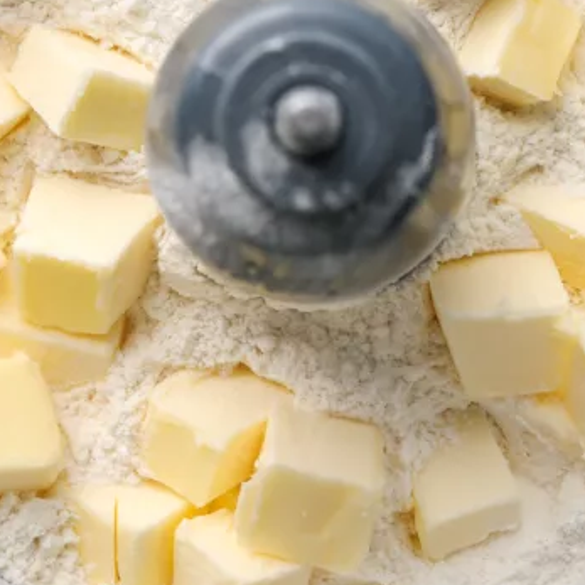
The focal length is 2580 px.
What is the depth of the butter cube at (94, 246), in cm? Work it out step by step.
Opposite edges: (83, 180), (83, 335)
Actual span ≈ 2.2 cm
Span in the image = 335 - 180 = 155 px
Distance = focal length * actual span / span in the image = 2580 * 2.2 / 155 = 36.6 cm
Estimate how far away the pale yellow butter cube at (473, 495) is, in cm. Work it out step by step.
Opposite edges: (459, 417), (506, 532)
Actual span ≈ 1.8 cm
Span in the image = sqrt((506 - 459)^2 + (532 - 417)^2) = 124 px
Distance = focal length * actual span / span in the image = 2580 * 1.8 / 124 = 37.5 cm
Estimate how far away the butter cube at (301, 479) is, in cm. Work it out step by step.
Opposite edges: (333, 415), (292, 563)
Actual span ≈ 2.2 cm
Span in the image = sqrt((333 - 292)^2 + (563 - 415)^2) = 154 px
Distance = focal length * actual span / span in the image = 2580 * 2.2 / 154 = 36.9 cm
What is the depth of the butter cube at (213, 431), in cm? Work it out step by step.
Opposite edges: (252, 374), (190, 504)
Actual span ≈ 2.1 cm
Span in the image = sqrt((252 - 190)^2 + (504 - 374)^2) = 144 px
Distance = focal length * actual span / span in the image = 2580 * 2.1 / 144 = 37.6 cm
